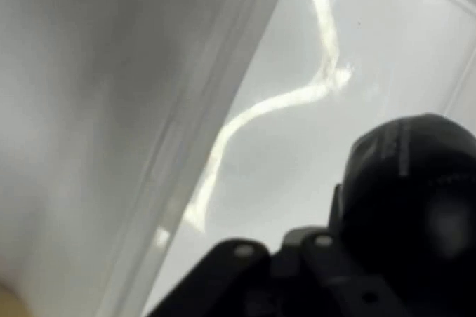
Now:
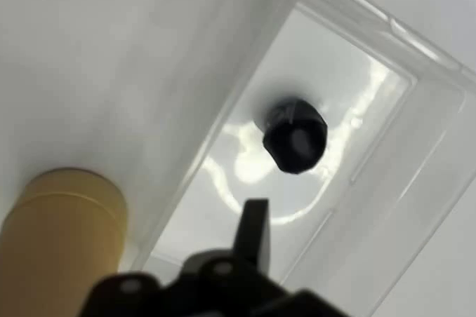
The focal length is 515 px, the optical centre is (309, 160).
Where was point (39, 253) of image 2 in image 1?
out of view
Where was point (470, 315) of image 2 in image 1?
out of view
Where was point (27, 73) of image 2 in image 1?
out of view
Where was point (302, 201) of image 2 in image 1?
hidden
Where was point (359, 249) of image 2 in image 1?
hidden
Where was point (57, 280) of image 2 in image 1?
out of view
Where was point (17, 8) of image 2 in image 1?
out of view
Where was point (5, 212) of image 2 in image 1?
out of view
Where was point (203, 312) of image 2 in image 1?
on the gripper
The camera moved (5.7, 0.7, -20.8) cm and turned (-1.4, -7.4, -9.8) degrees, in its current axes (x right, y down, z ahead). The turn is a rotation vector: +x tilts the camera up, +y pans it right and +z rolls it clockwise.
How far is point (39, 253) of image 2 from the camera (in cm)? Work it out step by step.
In image 1: out of view, so can't triangulate
Depth ~ 34.2 cm
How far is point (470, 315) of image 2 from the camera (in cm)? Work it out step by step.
In image 1: out of view, so can't triangulate
Depth ~ 65.9 cm
